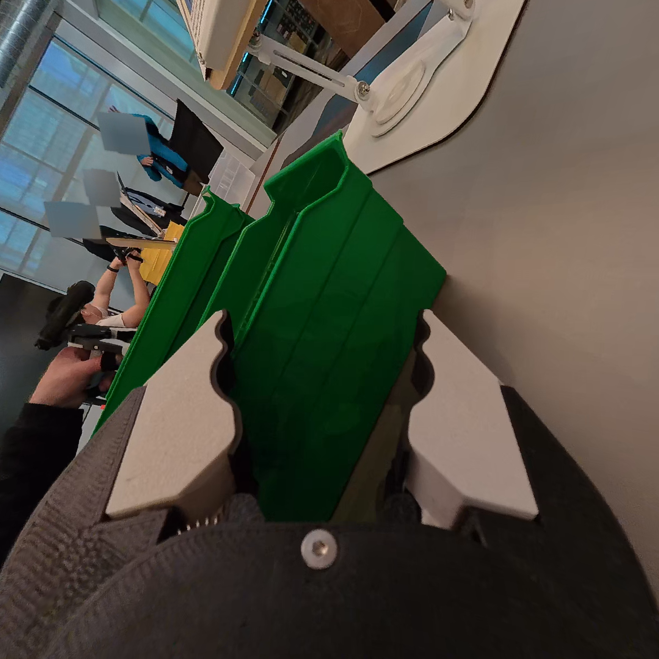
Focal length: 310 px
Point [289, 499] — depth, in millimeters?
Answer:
around 157 millimeters
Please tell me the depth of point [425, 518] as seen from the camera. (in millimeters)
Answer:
around 71 millimeters
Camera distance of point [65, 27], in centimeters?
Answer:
around 386.4 centimeters
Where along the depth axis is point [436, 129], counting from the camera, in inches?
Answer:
around 10.0 inches
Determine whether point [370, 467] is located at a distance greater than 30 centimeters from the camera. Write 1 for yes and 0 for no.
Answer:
0
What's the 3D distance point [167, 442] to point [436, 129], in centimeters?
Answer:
around 29.1 centimeters
